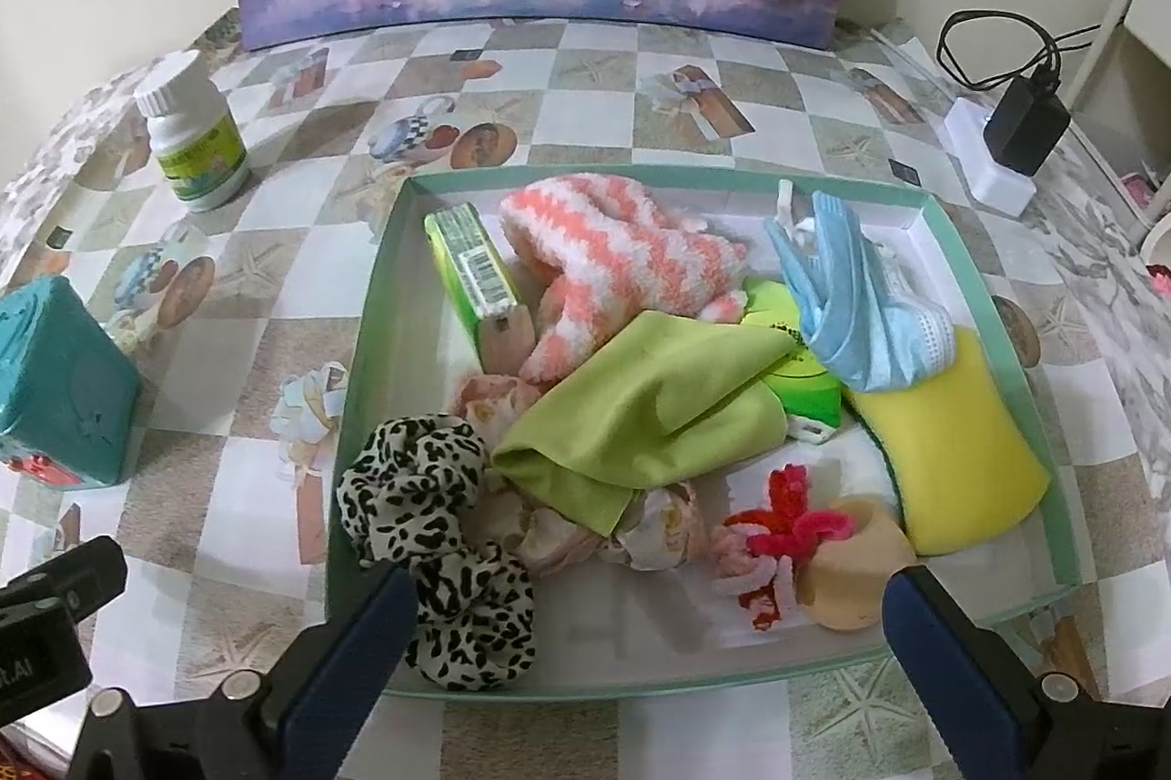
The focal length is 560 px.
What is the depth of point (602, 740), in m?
0.17
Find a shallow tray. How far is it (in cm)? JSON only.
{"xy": [617, 634], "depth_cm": 18.5}
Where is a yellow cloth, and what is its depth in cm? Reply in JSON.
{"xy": [965, 474], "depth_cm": 19.5}
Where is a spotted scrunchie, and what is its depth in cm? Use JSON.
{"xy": [419, 469], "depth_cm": 16.1}
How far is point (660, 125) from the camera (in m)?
0.33
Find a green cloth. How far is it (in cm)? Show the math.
Position in the image: (672, 399)
Endpoints: (610, 340), (684, 479)
Span in pixels = sqrt((684 - 610)^2 + (479 - 340)^2) = 157 px
Physical span: about 5.6 cm
Distance = focal length * physical span / span in pixels = 560 * 5.6 / 157 = 20.0 cm
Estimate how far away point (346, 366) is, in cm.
22.7
